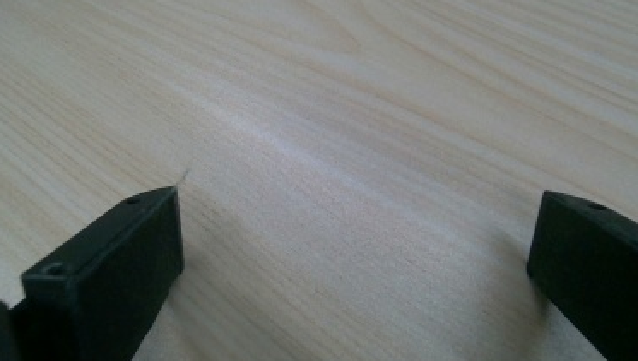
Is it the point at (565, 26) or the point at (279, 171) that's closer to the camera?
The point at (279, 171).
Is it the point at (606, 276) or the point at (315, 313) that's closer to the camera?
The point at (606, 276).
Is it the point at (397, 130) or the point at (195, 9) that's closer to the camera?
The point at (397, 130).
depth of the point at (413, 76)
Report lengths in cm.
12.9 cm.
